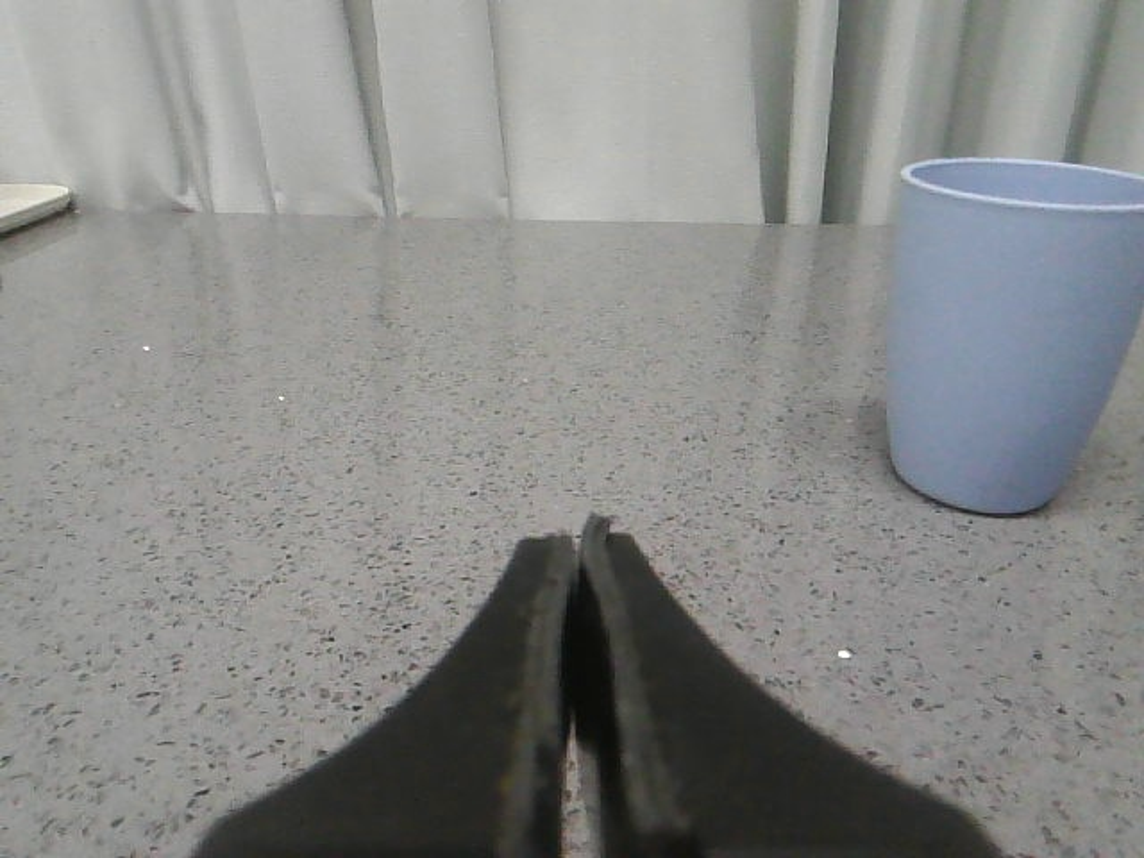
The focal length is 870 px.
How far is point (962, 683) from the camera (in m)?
0.220
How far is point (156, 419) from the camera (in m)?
0.354
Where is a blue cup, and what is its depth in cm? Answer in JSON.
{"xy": [1019, 254], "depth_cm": 24.6}
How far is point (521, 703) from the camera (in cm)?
7.5
